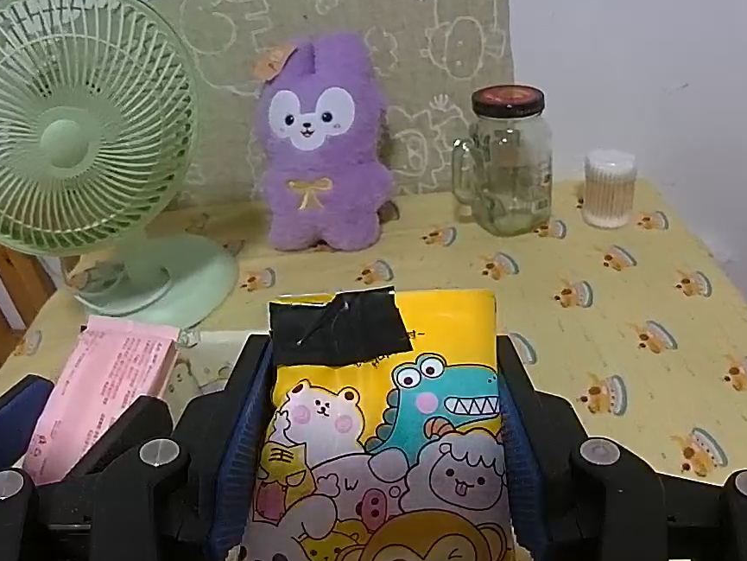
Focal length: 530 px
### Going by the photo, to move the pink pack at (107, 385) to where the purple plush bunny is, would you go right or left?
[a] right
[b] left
a

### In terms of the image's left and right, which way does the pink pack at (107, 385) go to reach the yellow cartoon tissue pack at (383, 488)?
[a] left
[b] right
b

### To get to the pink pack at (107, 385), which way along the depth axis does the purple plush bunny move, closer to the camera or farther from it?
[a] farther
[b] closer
b

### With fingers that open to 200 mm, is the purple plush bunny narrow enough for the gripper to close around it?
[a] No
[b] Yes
b

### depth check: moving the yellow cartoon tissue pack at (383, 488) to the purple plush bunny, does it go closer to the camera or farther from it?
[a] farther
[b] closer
a

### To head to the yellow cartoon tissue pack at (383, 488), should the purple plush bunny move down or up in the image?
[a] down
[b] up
a

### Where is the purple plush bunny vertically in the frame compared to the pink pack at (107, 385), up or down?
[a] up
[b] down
a

